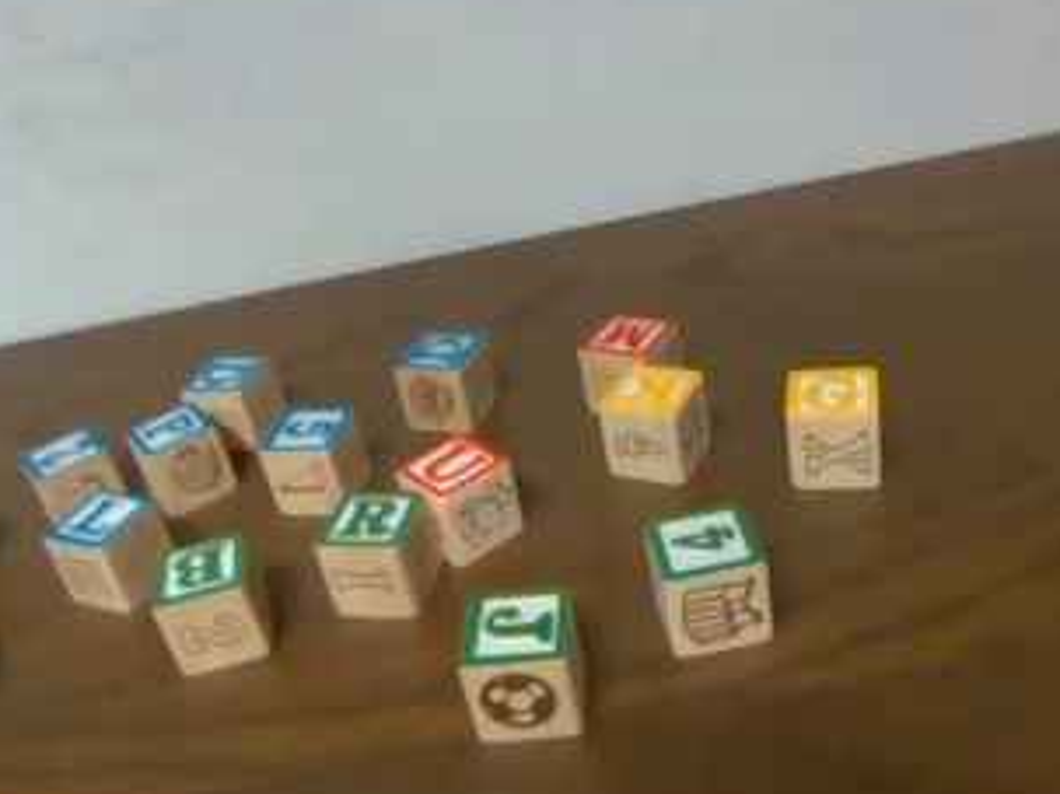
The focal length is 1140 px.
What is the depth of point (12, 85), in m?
0.57
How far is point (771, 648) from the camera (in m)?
0.33
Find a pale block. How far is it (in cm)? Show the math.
Pixel: (376, 554)
Edge pixels: (316, 556), (439, 556)
Apparent size = 439 − 316 = 123 px
Actual size ≈ 4.1 cm
Distance from the camera = focal length × actual size / apparent size = 1140 × 4.1 / 123 = 38.0 cm
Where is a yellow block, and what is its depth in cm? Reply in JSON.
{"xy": [827, 393], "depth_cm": 38.5}
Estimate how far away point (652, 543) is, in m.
0.34
